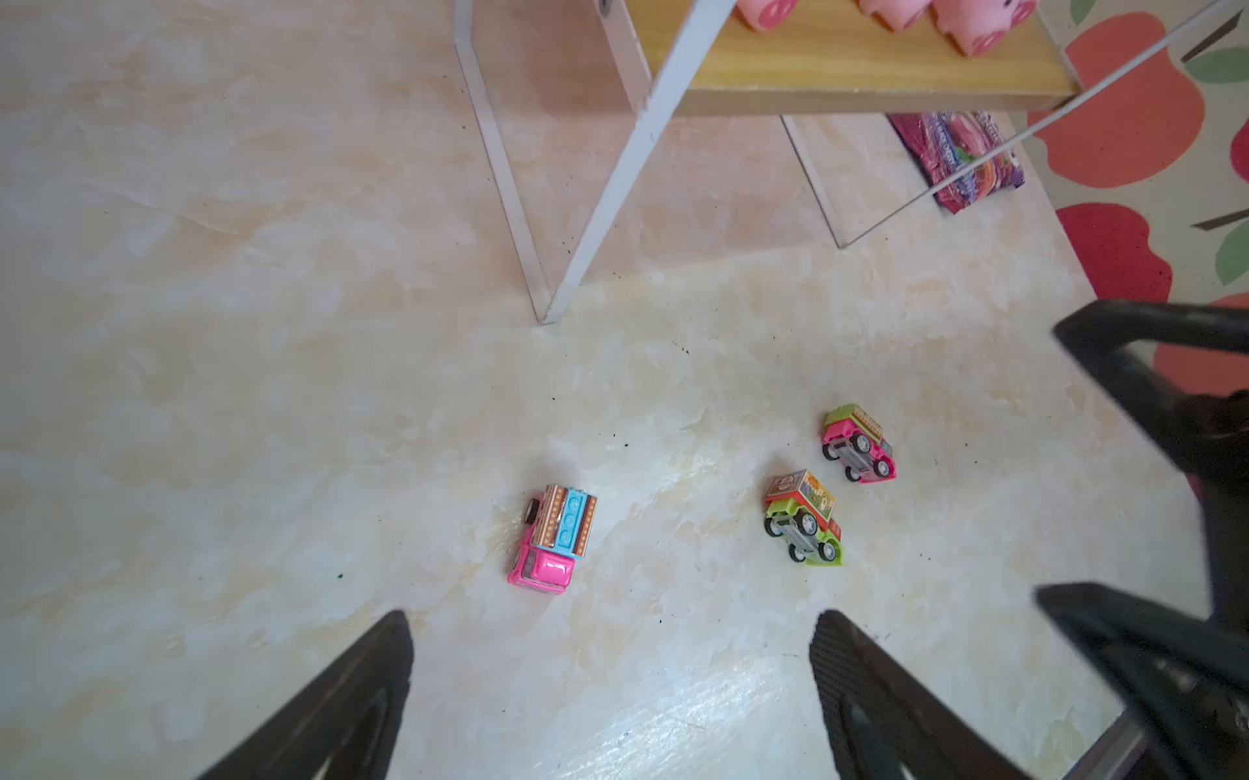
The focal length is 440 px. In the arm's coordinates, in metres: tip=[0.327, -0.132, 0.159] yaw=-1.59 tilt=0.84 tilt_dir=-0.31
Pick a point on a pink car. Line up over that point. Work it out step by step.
Pink car: at (544, 570)
Spot straight below the gripper: (527, 582)
Error right in the picture ≈ 0.006 m
Error up in the picture ≈ 0.005 m
Picture right, in the arm's axes = (cos(yaw), sin(yaw)) = (cos(-1.59), sin(-1.59)) = (-0.019, -1.000)
Picture up, in the arm's axes = (-sin(yaw), cos(yaw)) = (1.000, -0.019)
Move = error right × picture right + error up × picture up = 0.006 × (-0.019, -1.000) + 0.005 × (1.000, -0.019) = (0.005, -0.006) m
Goal = tip + move = (0.327, -0.132) + (0.005, -0.006) = (0.332, -0.138) m
Length of the move = √(0.005² + (-0.006)²) = 0.008 m
Lined up before moving (within 0.02 m)? 0.008 < 0.02, so yes
